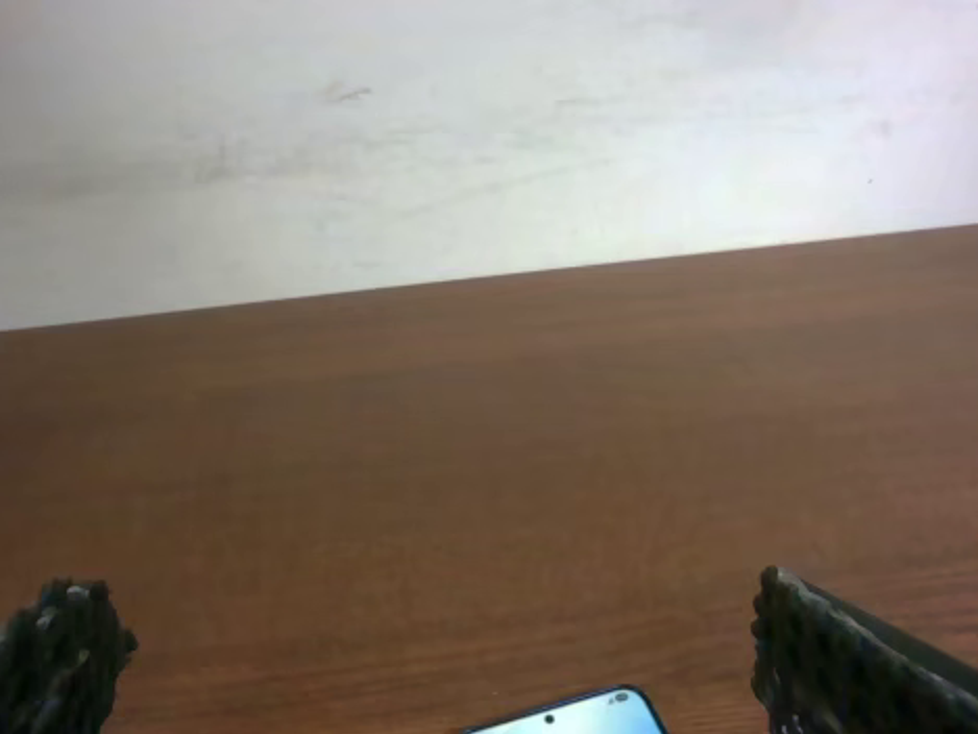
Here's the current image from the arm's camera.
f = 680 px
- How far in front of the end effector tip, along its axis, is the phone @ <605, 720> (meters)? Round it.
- Roughly 0.09 meters.
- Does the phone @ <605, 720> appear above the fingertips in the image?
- No.
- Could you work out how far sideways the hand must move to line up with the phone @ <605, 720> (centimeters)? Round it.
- Right by 6 centimeters.
